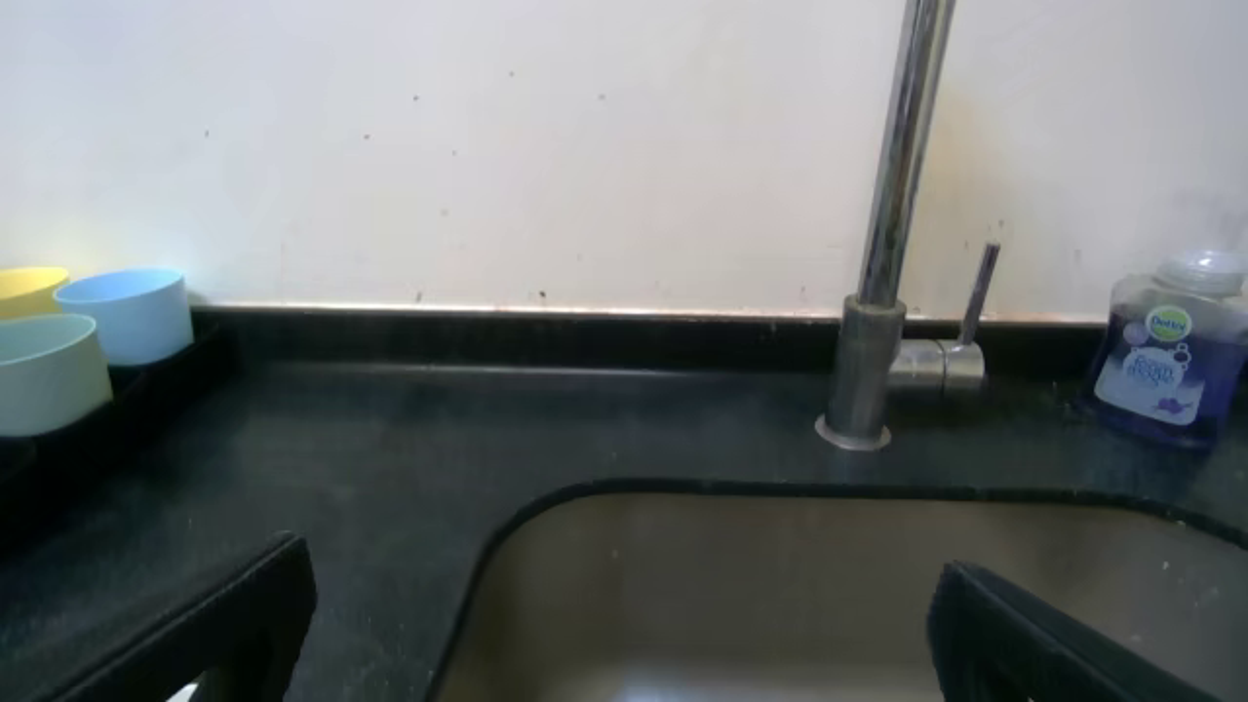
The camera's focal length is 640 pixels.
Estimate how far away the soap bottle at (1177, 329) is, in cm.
41.7
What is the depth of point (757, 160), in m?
0.463
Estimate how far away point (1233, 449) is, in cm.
42.0
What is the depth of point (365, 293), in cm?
51.2
